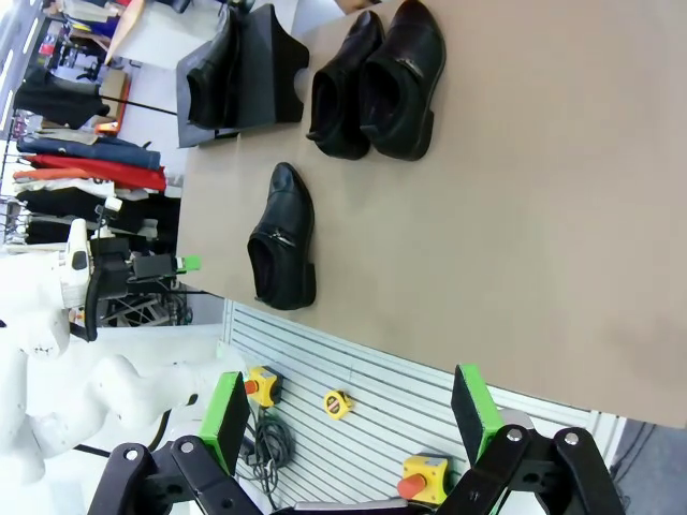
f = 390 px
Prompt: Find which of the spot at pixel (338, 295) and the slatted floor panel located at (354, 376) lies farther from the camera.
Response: slatted floor panel located at (354, 376)

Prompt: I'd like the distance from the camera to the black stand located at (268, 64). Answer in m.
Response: 0.66

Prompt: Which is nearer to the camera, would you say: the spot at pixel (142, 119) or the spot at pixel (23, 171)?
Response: spot at pixel (23, 171)

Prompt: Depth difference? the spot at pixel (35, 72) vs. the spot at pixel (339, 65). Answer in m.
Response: 0.82

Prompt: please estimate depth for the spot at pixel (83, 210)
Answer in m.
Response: 1.56

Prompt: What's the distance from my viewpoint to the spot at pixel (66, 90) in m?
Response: 1.48

